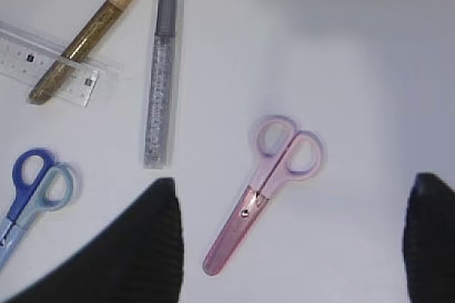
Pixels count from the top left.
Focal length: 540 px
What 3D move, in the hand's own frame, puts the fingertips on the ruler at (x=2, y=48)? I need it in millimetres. The hand-frame displacement from the fingertips to the ruler at (x=2, y=48) is 215 millimetres left, 81 millimetres down and 299 millimetres forward.
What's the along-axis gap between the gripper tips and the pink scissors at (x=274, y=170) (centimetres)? Close to 22.6 centimetres.
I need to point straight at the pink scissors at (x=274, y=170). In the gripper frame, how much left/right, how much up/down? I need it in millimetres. It's 7 millimetres left and 148 millimetres down in the gripper's frame.
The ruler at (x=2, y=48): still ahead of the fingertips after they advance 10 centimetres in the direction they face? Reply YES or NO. YES
